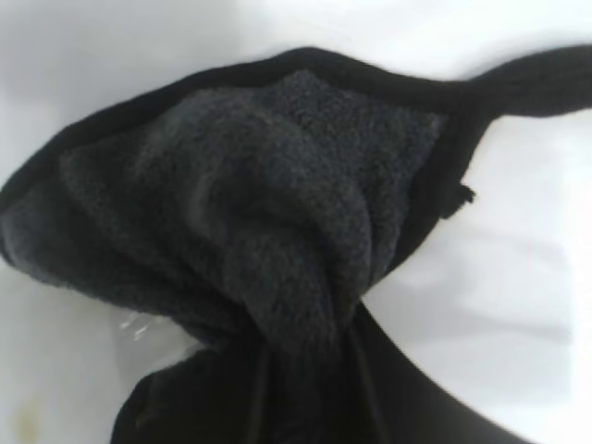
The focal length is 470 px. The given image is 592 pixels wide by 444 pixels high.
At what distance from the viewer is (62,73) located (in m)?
0.156

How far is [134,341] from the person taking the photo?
15.7 cm

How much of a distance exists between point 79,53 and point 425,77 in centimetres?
11.0

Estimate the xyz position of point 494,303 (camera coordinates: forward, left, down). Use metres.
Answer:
(0.135, -0.055, 0.026)

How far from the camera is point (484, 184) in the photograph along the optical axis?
0.441 ft

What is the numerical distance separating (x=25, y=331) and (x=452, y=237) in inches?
5.67

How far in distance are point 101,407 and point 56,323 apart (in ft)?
0.104

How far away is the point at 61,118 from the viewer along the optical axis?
0.512ft

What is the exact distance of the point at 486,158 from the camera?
13.5 centimetres

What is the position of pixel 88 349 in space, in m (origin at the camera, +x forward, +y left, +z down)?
(0.160, 0.070, 0.046)

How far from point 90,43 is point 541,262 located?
152mm

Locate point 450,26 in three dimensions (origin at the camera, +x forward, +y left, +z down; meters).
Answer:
(0.136, -0.043, -0.053)

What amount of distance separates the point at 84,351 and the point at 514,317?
5.33 inches

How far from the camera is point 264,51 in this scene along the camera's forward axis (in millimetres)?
146

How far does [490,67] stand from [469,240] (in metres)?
0.050

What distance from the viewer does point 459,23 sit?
13.6 centimetres

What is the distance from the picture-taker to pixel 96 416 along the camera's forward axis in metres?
0.159

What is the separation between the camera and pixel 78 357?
0.160 meters
